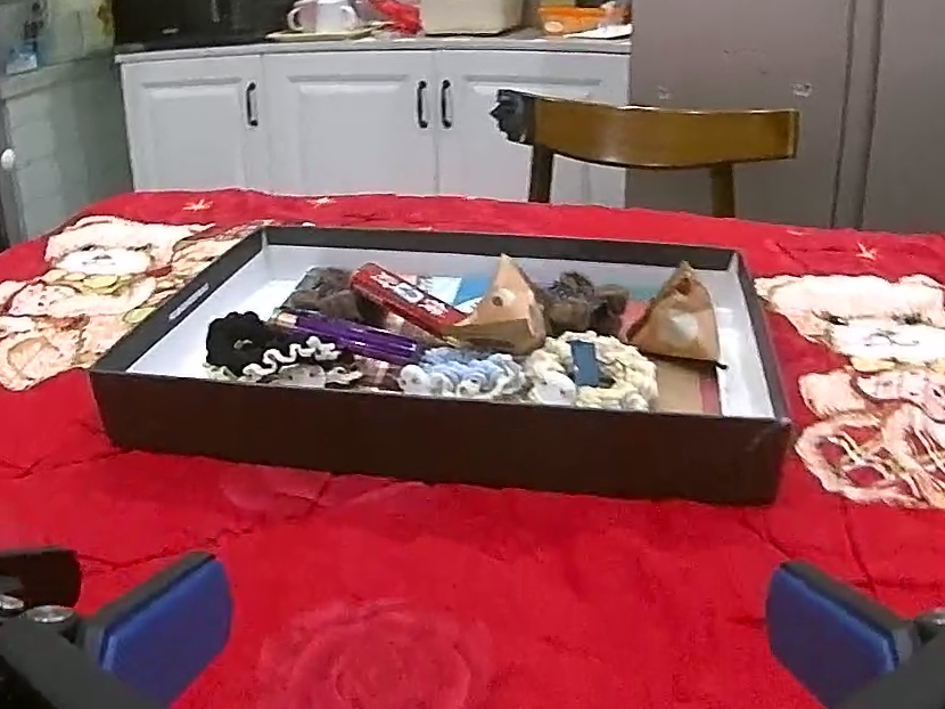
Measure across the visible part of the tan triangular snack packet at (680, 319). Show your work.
Actual size: about 4.3 cm
Edge pixels: (651, 299), (718, 346)
Size in pixels = sqrt((718 - 651)^2 + (346 - 299)^2) = 82 px
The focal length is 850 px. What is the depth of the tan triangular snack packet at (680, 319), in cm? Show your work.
Distance = focal length * actual size / size in pixels = 850 * 4.3 / 82 = 44.6 cm
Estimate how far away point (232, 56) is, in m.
1.96
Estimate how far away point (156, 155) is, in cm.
213.0
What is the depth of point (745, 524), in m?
0.34
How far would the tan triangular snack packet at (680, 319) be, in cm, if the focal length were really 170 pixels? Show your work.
Distance = focal length * actual size / size in pixels = 170 * 4.3 / 82 = 8.9 cm
